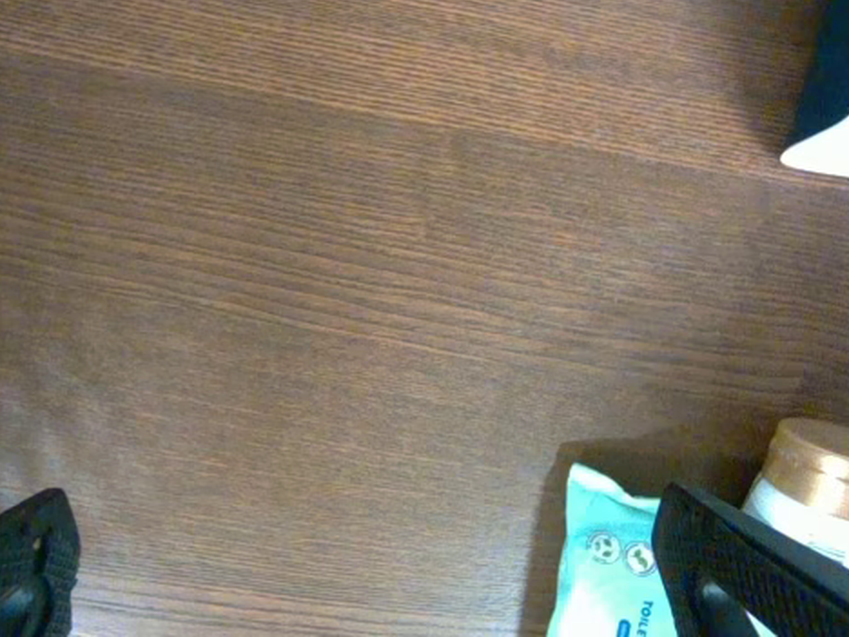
(1) What about the pale teal pouch at <612, 597>, within 0.1 m of the jaw tips?
Solution: No
(2) What's the spacing between the jaw tips and the bottle at <833, 483>?
Solution: About 0.245 m straight-line.
